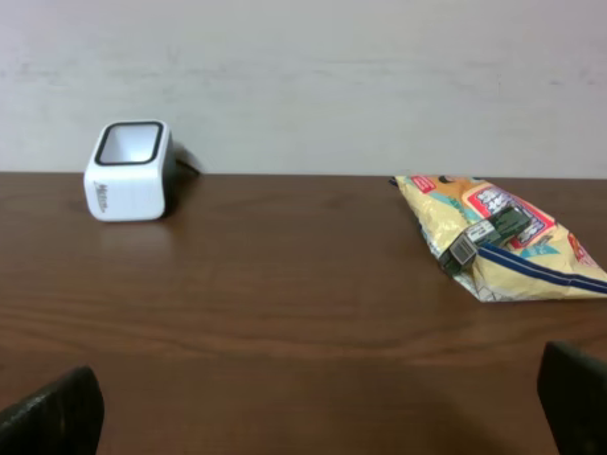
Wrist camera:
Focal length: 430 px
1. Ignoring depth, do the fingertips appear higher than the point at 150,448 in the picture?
Yes.
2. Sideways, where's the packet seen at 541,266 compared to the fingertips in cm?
The lateral move that lines the hand up with the packet seen at 541,266 is 18.8 cm right.
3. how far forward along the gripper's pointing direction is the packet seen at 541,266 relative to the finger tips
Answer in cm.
The remaining forward travel before the fingers are even with the packet seen at 541,266 is 23.3 cm.
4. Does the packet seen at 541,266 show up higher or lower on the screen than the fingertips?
The packet seen at 541,266 is higher in the image.
